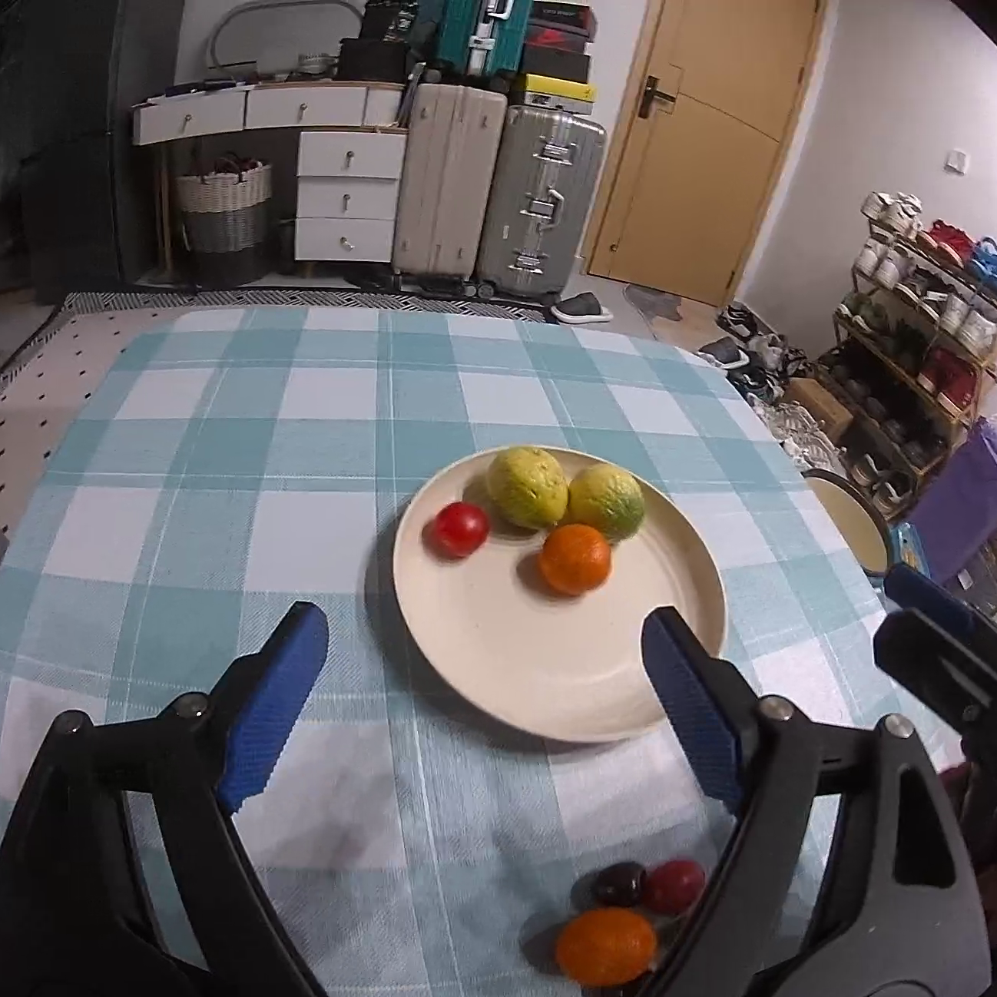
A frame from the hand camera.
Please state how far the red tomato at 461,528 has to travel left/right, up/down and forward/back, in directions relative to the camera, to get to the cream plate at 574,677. Right: 6.8 cm, down: 8.6 cm, back: 3.4 cm.
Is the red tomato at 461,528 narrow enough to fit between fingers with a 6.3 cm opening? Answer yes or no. Yes.
